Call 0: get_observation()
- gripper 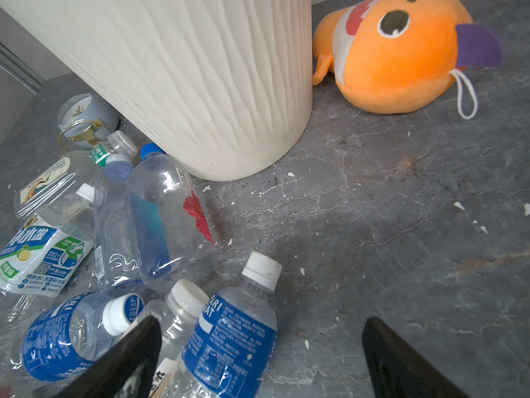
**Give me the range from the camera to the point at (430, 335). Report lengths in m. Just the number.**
0.171

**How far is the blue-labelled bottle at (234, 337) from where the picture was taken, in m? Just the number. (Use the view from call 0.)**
0.151

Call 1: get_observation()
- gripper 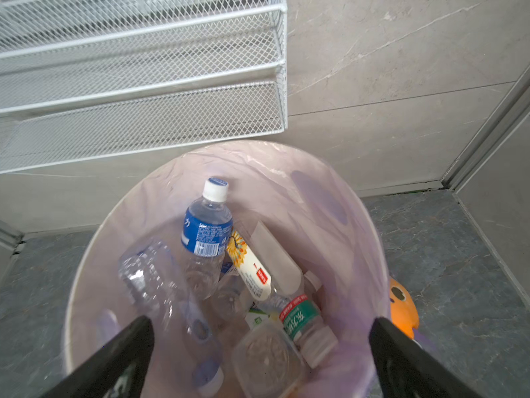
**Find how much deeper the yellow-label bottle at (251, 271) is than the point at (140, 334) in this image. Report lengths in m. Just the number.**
0.211

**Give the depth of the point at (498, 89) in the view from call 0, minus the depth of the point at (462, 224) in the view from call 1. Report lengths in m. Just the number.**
-0.256

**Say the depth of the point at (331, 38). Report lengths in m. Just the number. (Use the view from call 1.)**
0.318

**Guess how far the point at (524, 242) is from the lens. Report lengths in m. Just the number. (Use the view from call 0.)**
0.180

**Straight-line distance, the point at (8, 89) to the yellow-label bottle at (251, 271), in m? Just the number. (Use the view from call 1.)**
0.341

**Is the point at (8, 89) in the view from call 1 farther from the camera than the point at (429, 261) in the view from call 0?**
Yep.

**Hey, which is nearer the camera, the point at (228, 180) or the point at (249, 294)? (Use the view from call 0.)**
point at (249, 294)

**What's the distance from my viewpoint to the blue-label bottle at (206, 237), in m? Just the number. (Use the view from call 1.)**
0.280

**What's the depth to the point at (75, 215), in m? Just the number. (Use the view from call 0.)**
0.285

